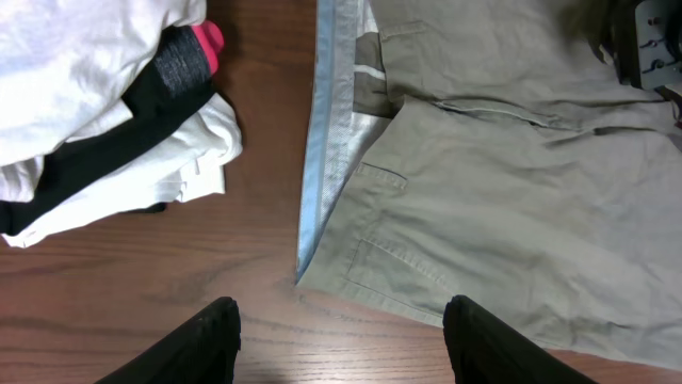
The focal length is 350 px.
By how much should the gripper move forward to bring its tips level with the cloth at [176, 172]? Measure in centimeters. 20.1 centimetres
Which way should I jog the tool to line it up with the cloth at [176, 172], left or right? Left
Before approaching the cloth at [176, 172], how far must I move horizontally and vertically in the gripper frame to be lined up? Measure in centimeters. Left by 14.3 centimetres / down by 4.3 centimetres
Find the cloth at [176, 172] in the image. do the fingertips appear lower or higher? Lower
